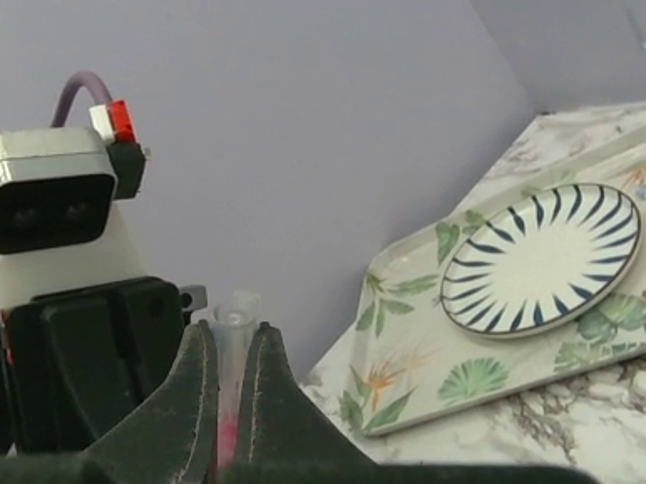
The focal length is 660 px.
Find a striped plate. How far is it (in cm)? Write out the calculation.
Position in the image: (551, 255)
Edge pixels: (445, 310), (638, 214)
Apparent size = √((638 − 445)² + (310 − 214)²) = 216 px
Physical size ≈ 20.0 cm
Depth = focal length × physical size / apparent size = 660 × 20.0 / 216 = 61.1 cm
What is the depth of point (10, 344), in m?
0.224
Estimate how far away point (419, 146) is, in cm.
86.5
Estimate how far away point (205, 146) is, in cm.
75.7
